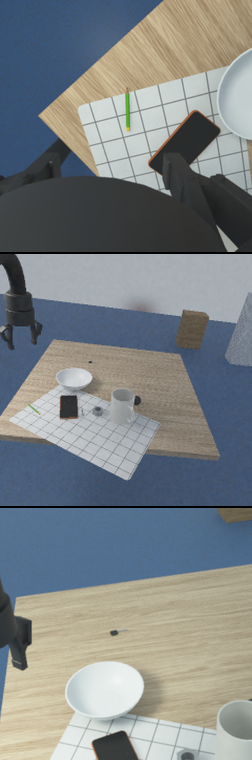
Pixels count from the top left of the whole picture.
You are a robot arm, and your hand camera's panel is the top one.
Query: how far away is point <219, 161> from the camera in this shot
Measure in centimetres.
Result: It's about 43.3 centimetres away.
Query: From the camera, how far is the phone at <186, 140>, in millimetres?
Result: 413 millimetres from the camera.
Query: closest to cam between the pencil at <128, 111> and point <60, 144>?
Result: the pencil at <128, 111>
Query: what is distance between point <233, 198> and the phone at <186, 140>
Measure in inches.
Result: It's about 12.9 inches.
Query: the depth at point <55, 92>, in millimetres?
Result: Roughly 1230 millimetres from the viewpoint.
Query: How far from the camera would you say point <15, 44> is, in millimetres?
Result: Close to 1162 millimetres.
